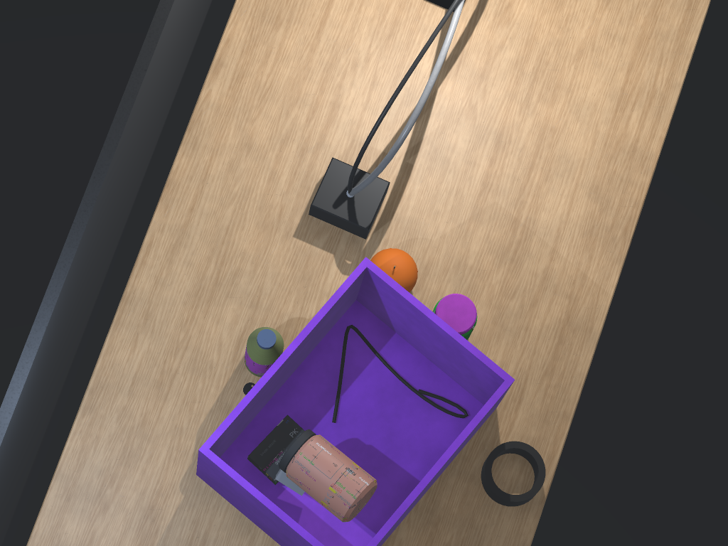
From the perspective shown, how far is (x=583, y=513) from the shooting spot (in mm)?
5019

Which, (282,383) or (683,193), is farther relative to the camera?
(683,193)

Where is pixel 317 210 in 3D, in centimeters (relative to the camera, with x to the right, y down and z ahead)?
(-7.6, -10.1, 424.3)

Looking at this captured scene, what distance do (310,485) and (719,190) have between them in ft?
4.914

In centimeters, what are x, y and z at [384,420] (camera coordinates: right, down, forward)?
(3.4, 23.9, 420.8)

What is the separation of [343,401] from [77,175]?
43.81 inches

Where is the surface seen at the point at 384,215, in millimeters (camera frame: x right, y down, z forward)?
(33, -94, 4296)

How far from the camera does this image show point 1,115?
201.69 inches

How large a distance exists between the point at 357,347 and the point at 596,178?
49.8 centimetres

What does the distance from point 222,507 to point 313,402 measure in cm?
22.6

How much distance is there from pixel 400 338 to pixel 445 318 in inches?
5.97

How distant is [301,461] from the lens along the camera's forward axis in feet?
13.222

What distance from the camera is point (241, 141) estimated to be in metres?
4.308

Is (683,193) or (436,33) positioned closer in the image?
(436,33)

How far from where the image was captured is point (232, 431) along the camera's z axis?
4067 mm

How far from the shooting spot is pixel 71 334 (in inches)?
162.14

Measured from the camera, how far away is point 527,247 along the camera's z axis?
4.302m

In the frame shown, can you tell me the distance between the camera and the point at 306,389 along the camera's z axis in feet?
13.813

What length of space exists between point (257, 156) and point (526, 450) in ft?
2.170

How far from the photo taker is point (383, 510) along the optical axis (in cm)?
417.2

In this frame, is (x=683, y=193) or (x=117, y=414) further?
(x=683, y=193)
